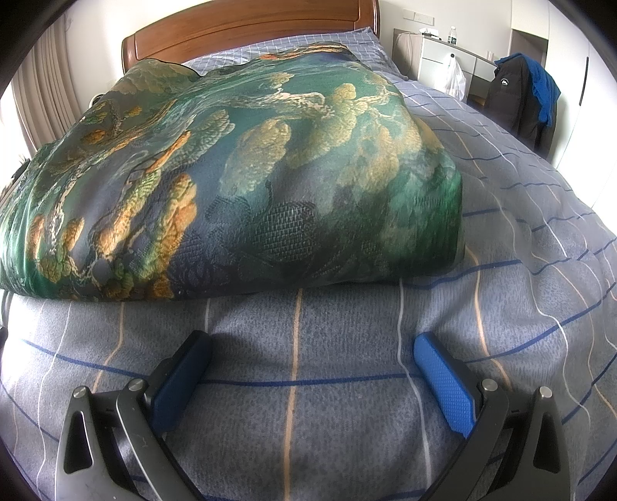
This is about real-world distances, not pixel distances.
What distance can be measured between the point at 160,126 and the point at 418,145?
0.130 meters

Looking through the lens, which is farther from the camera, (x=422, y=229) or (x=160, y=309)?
(x=160, y=309)

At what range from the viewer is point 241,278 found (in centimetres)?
7.9

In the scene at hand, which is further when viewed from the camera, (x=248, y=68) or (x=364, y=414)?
(x=248, y=68)

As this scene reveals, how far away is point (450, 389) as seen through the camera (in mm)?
67

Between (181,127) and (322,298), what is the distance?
104 mm

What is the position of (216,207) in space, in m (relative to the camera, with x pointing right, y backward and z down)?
(-0.031, -0.070, -0.018)

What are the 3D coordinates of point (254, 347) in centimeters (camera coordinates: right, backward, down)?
(-2.5, -9.7, 3.6)

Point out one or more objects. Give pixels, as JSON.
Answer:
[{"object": "dark jacket", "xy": [520, 100]}, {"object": "white cabinet", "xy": [443, 58]}]

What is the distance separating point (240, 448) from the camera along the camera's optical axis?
6.5 centimetres

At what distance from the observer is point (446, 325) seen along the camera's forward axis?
0.324 ft

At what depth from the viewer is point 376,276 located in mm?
90

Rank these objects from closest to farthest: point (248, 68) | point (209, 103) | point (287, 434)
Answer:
point (287, 434) → point (209, 103) → point (248, 68)

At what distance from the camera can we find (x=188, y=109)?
97mm

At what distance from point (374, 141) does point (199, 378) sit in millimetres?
118

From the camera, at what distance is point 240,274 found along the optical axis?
7.8 centimetres

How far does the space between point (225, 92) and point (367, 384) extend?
160 mm

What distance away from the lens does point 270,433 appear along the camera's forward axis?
7.1 cm
